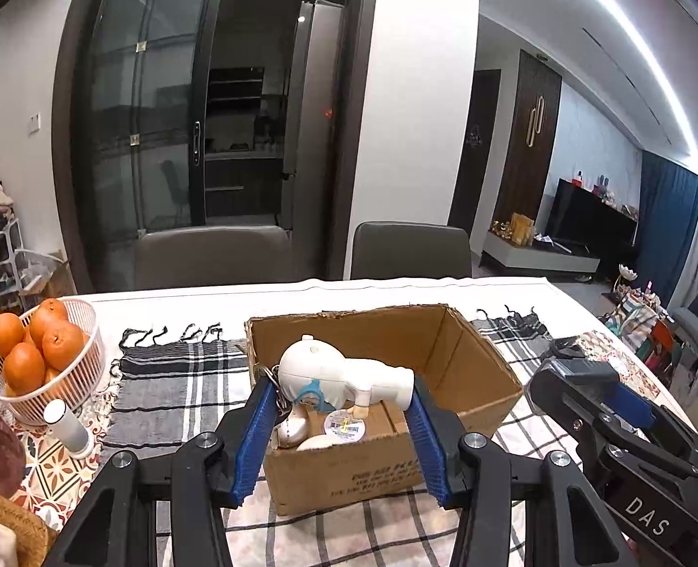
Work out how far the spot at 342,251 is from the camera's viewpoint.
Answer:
Around 62.8 inches.
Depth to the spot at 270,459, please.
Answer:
Around 6.4 inches.
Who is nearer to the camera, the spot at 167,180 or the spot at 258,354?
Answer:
The spot at 258,354.
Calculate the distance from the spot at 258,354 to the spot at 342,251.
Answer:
Around 52.2 inches.
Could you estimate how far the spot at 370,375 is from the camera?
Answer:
Around 4.1 inches.
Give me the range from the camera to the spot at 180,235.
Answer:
Around 22.8 inches.
